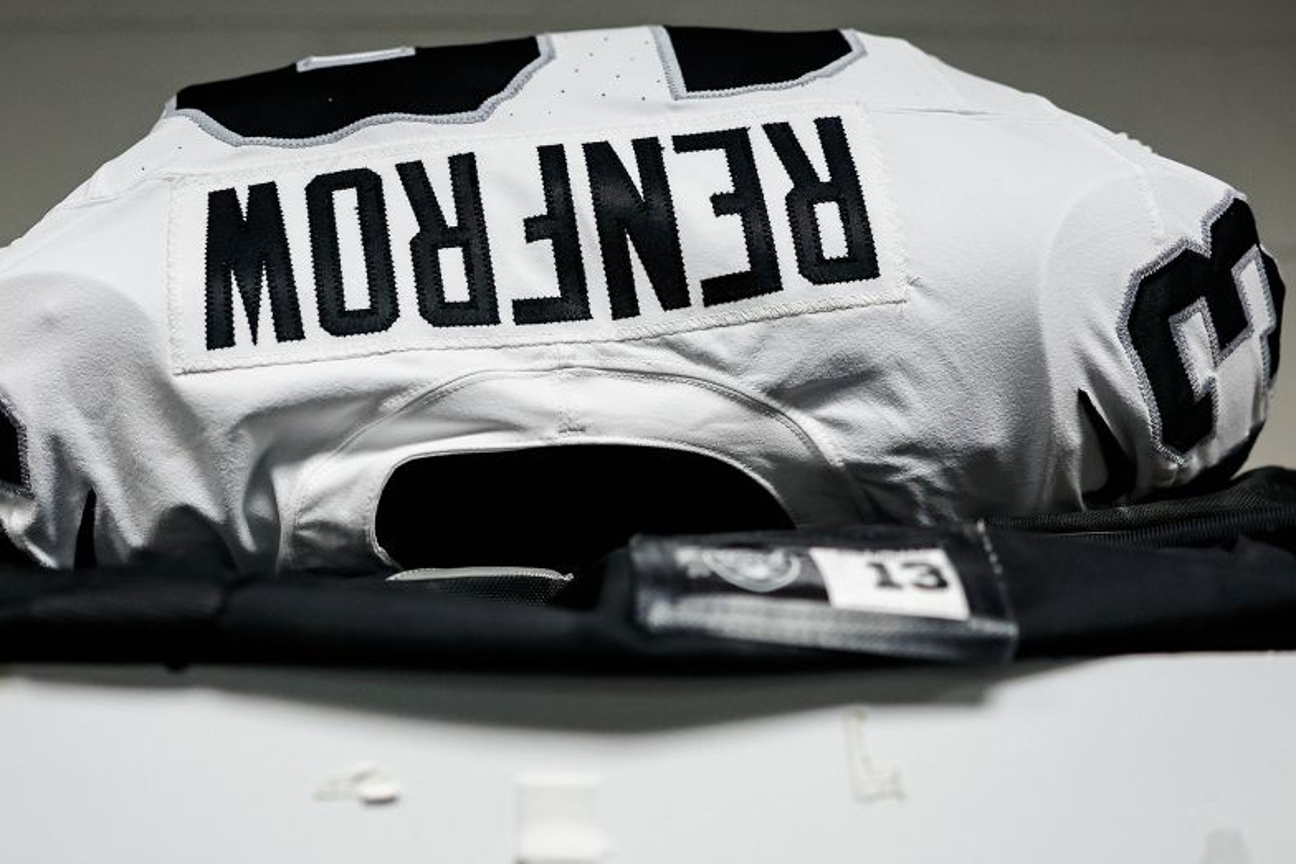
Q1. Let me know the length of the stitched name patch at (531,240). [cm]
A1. 26.6 cm end to end.

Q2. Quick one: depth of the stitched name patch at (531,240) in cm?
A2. About 62.4 cm from the camera.

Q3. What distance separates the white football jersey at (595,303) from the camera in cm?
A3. Roughly 62.0 cm.

